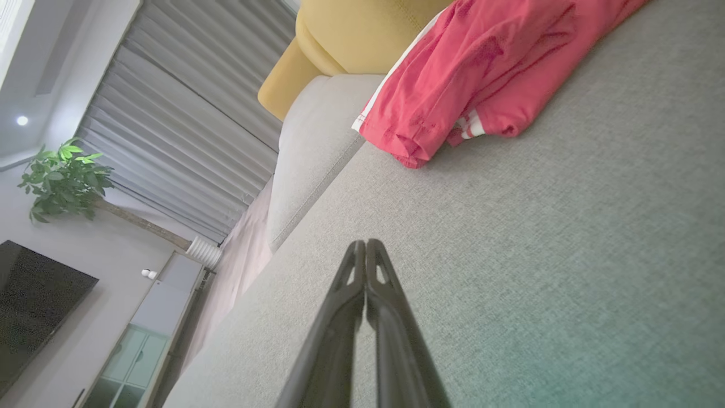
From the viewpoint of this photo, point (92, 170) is 9.4 feet away.
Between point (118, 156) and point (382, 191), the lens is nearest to point (382, 191).
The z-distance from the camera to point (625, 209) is 0.4 feet.
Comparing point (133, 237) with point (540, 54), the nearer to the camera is point (540, 54).
